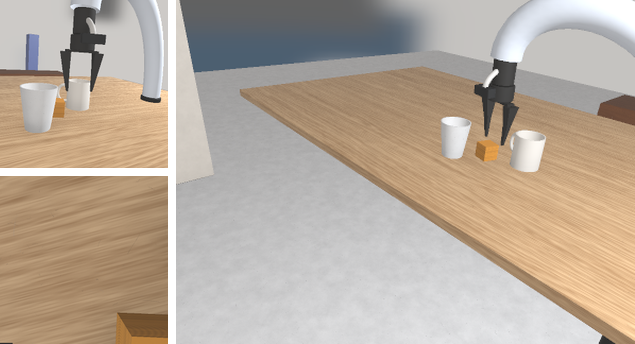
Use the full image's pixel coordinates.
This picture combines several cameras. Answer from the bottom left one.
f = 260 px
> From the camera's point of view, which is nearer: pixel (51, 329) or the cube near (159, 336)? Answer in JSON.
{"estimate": "cube near (159, 336)"}
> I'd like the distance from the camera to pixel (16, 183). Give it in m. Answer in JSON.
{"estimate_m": 0.20}
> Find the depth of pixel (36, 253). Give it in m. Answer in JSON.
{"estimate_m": 0.21}
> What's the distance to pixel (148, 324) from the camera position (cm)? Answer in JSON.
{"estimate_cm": 20}
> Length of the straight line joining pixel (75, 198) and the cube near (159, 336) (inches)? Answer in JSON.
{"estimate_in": 5}
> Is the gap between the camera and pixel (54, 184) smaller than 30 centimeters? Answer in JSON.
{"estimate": true}
